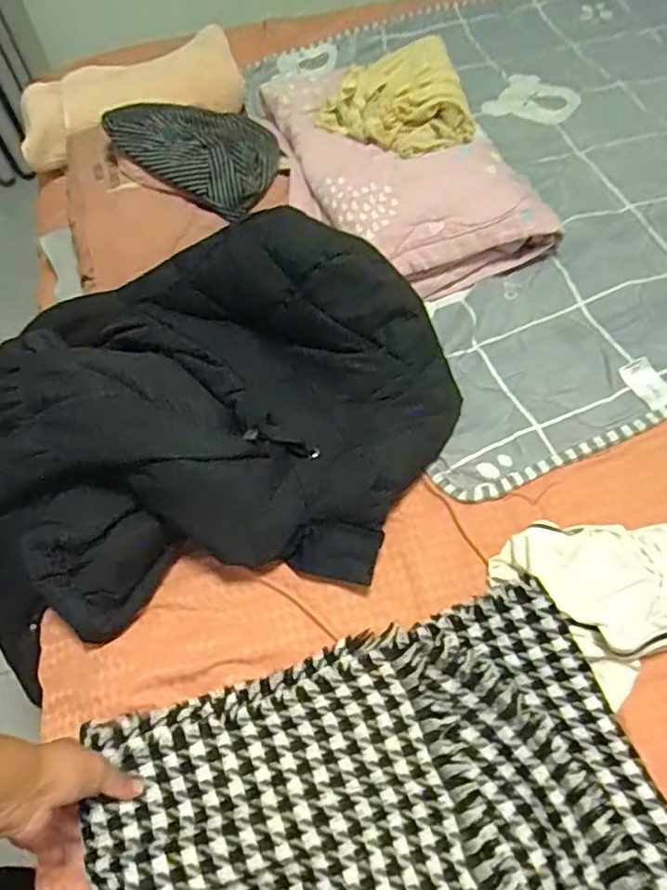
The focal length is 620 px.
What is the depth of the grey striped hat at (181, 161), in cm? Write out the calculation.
Edge pixels: (107, 111), (256, 205)
True size ≈ 23.8 cm
Apparent size = √((256 - 107)² + (205 - 111)²) = 176 px
Depth = focal length × true size / apparent size = 620 × 23.8 / 176 = 83.8 cm
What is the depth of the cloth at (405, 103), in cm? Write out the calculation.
Edge pixels: (318, 127), (457, 75)
True size ≈ 21.7 cm
Apparent size = √((457 - 318)² + (127 - 75)²) = 148 px
Depth = focal length × true size / apparent size = 620 × 21.7 / 148 = 90.9 cm
